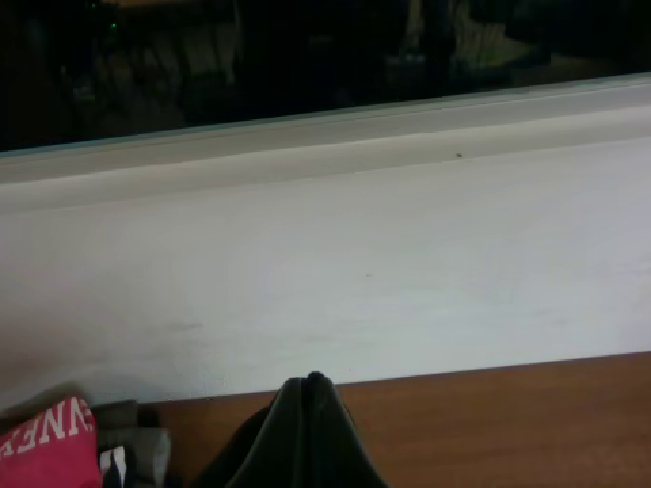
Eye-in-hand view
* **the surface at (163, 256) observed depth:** 16 in
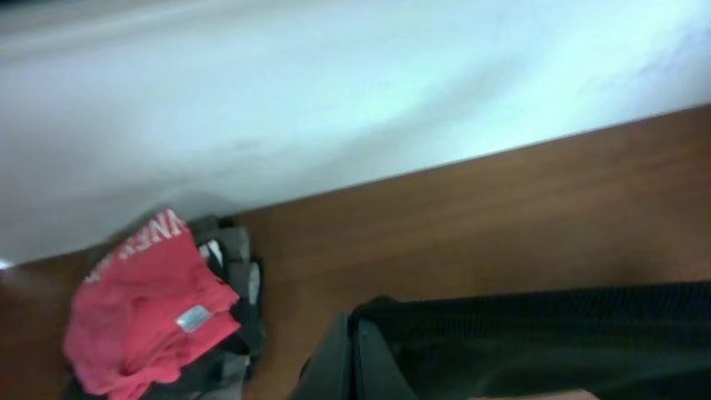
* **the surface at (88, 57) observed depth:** 15 in
